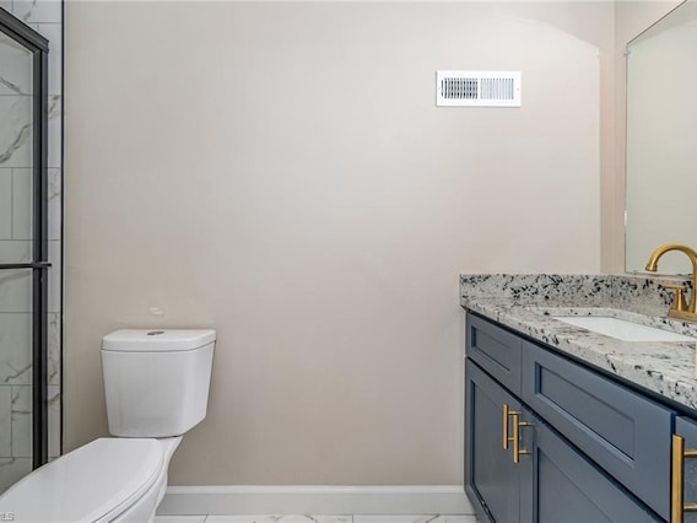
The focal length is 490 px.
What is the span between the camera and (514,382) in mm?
1370

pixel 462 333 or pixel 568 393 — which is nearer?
pixel 568 393

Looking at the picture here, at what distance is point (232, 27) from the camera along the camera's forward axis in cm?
190

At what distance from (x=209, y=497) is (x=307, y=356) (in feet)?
2.18

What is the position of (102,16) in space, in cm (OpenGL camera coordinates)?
(-95, 94, -189)

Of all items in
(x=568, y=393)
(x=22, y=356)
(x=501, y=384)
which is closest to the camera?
(x=568, y=393)

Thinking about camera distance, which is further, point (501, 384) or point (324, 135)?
point (324, 135)

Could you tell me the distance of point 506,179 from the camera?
6.29 ft

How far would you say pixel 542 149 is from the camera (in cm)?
192

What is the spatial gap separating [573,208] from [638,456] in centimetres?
131

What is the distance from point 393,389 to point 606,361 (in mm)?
1131

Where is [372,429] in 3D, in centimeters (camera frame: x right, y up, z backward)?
(9, -66, -193)

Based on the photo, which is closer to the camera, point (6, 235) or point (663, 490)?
point (663, 490)

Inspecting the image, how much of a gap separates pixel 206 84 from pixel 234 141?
0.81 ft

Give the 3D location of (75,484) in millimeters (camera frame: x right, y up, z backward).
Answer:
(-715, -584, -1291)

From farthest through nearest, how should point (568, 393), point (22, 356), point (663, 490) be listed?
point (22, 356) → point (568, 393) → point (663, 490)

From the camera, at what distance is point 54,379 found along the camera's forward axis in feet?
6.23

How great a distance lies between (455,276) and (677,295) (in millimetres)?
737

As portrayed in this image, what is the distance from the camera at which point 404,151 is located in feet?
6.25

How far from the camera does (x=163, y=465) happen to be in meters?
1.46

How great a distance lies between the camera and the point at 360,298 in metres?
1.92

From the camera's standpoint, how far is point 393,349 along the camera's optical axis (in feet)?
6.32

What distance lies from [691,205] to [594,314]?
454mm
